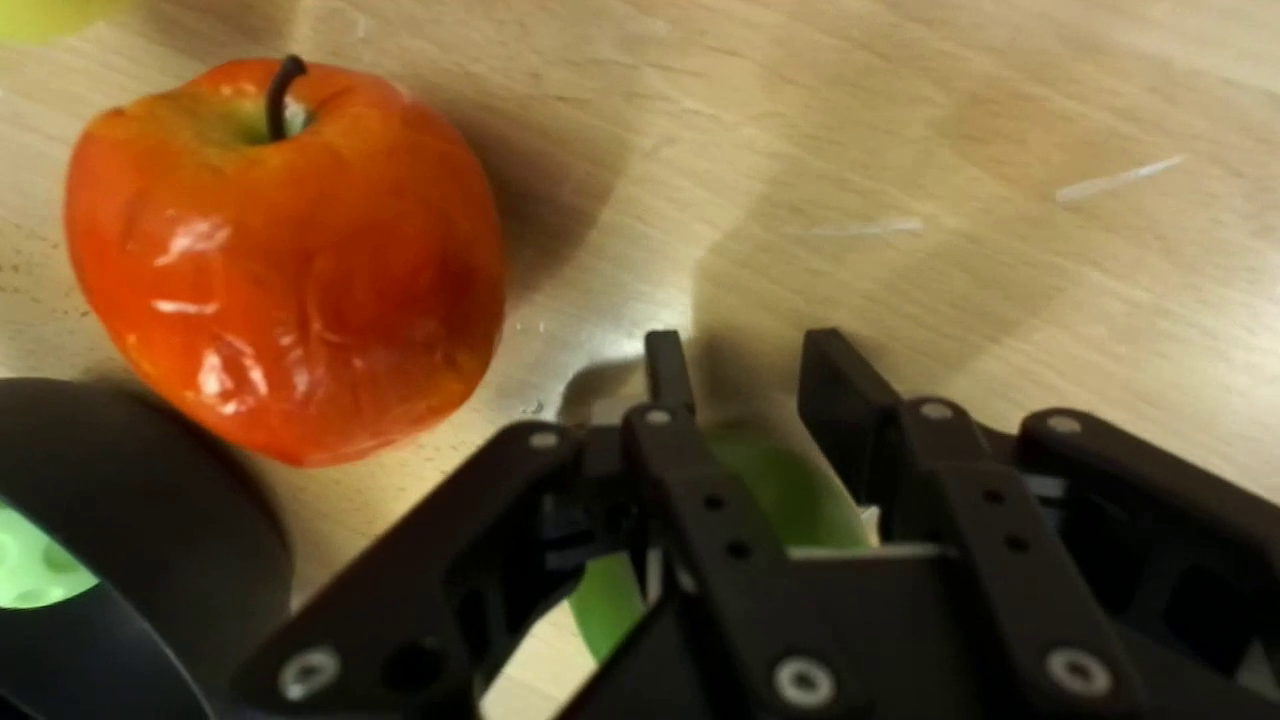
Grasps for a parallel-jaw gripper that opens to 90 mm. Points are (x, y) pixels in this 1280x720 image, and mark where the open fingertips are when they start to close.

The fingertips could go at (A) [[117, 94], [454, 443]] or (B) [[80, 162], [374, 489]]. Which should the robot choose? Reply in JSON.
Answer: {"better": "A", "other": "slips"}

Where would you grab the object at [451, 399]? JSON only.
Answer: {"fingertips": [[128, 72], [454, 445]]}

